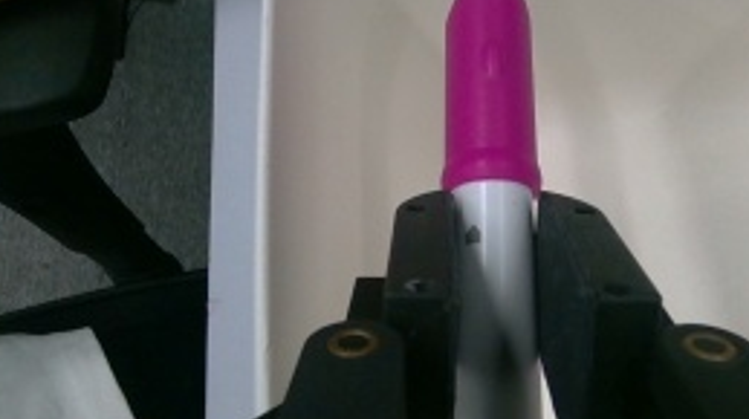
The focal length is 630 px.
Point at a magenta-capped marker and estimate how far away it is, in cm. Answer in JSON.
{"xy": [490, 102], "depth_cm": 11.7}
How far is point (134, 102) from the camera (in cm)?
114.8
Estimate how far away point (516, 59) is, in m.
0.127
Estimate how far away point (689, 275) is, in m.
0.225
